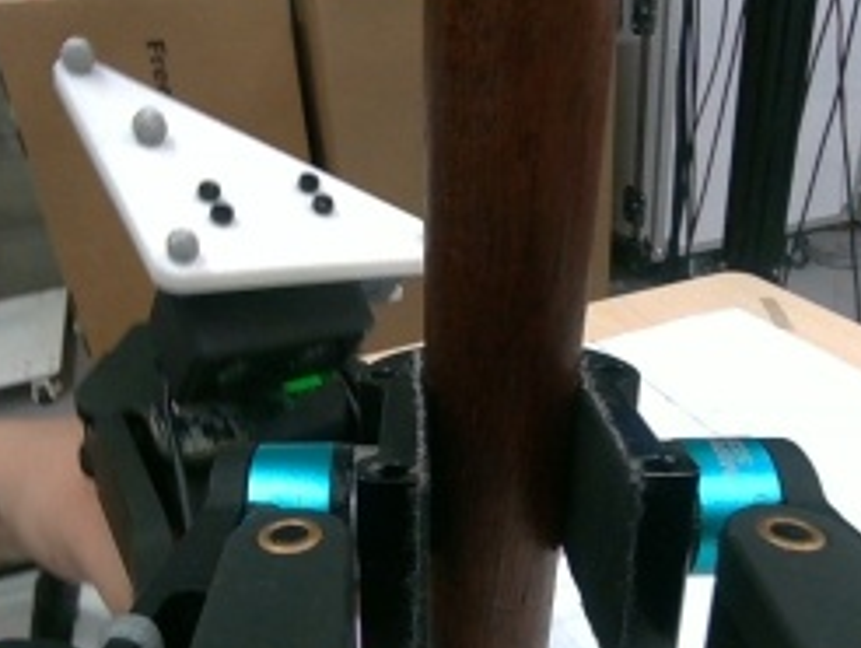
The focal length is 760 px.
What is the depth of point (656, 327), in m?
0.603
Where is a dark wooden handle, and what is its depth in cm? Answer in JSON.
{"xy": [519, 22], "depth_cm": 7.2}
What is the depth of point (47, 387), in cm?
210.3
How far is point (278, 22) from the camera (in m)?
1.765
